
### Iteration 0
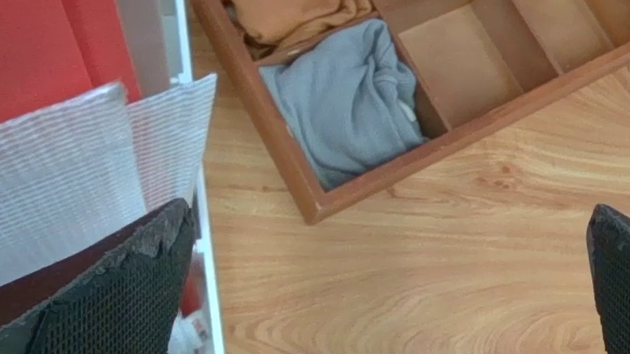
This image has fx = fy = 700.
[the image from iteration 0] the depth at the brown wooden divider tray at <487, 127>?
roughly 409 millimetres

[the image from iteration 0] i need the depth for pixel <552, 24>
roughly 474 millimetres


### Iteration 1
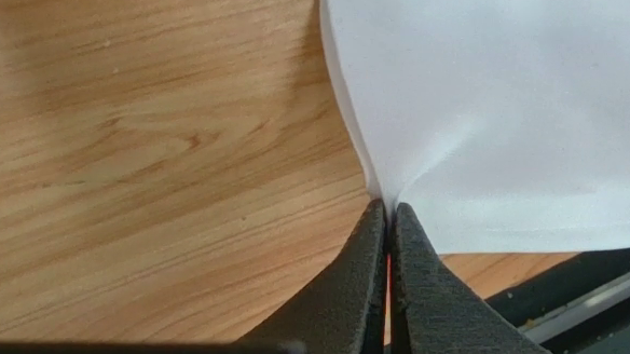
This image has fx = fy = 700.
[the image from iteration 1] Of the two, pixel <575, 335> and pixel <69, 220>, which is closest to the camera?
pixel <69, 220>


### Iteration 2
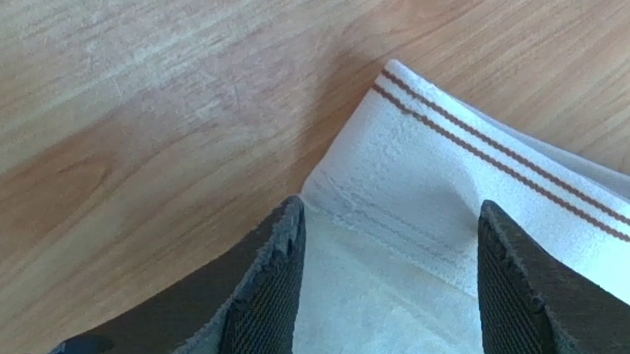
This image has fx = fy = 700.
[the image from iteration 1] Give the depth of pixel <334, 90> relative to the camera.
roughly 168 millimetres

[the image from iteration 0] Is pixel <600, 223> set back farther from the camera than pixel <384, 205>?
nope


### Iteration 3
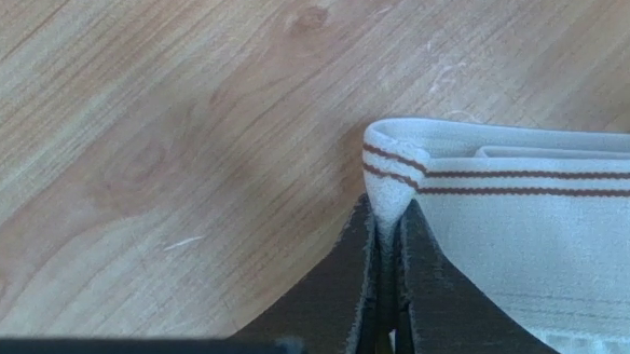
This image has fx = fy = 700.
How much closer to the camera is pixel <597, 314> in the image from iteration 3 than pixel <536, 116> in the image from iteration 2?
51 millimetres

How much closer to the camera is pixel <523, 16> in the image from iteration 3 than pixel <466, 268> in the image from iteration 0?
274 millimetres

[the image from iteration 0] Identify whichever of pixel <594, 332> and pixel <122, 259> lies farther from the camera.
pixel <594, 332>

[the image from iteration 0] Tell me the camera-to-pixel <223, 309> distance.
roughly 404 millimetres

